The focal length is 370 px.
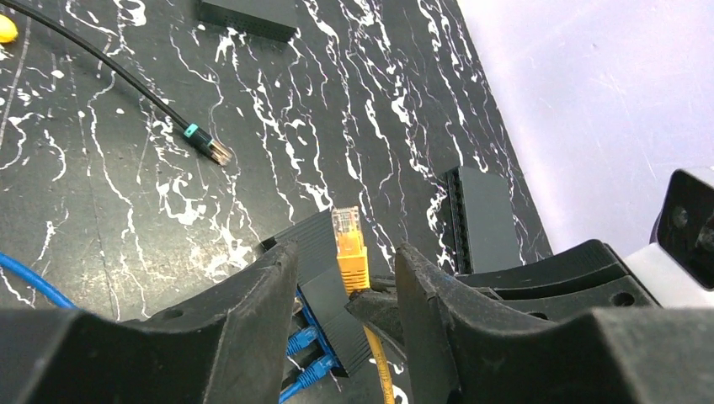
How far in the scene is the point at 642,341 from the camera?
3.2 cm

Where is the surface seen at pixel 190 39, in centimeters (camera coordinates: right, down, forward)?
(-15.6, -16.2, 35.2)

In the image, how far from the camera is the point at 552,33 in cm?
57.7

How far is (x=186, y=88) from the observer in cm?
33.5

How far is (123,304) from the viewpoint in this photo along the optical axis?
0.862 ft

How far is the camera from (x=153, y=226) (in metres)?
0.29

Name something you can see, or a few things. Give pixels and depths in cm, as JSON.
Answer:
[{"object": "teal-collared plug", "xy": [201, 139], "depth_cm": 31.6}, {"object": "black switch", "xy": [324, 270], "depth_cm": 32.9}, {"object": "orange plug", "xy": [349, 247], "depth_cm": 16.0}]

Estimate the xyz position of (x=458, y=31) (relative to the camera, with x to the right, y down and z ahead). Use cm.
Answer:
(18.8, -30.3, 62.9)

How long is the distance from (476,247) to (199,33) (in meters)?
0.39

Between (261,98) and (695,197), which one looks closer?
(695,197)

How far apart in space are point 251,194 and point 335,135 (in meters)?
0.13

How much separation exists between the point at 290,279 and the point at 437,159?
40.2cm

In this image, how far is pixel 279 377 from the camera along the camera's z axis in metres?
0.12

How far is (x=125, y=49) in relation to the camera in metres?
0.32

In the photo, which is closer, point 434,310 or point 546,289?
point 434,310

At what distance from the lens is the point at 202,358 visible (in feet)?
0.19

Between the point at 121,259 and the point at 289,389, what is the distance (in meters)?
0.17

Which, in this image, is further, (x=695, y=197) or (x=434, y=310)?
(x=695, y=197)
